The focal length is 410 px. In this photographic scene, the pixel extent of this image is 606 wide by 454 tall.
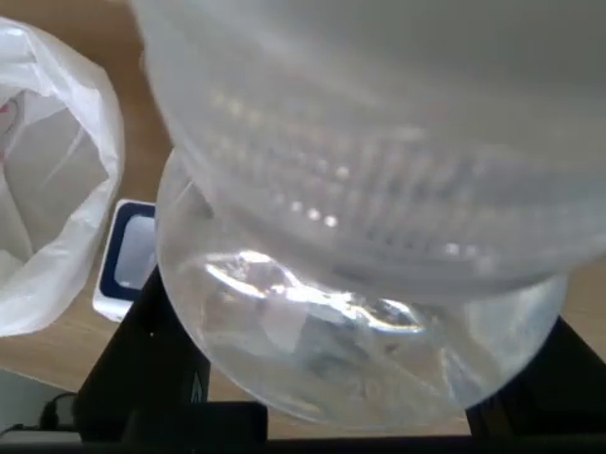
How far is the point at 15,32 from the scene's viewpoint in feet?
1.280

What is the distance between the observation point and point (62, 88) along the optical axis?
0.397 metres

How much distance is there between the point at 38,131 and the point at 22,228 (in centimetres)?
13.0

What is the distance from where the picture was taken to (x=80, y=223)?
37.1cm

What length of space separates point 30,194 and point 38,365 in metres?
0.192

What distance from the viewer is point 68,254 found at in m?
0.359

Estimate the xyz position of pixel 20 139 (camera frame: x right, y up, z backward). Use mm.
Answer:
(-344, 107, -482)

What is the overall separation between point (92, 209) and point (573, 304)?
493 millimetres

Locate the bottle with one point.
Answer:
(386, 227)

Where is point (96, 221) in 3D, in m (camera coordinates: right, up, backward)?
(-0.193, 0.005, -0.374)

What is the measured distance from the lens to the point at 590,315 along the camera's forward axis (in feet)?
1.421

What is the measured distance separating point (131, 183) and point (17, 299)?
0.181 metres

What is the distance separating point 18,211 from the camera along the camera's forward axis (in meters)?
0.445

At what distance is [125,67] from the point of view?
1.714 ft

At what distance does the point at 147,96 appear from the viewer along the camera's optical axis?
19.95 inches
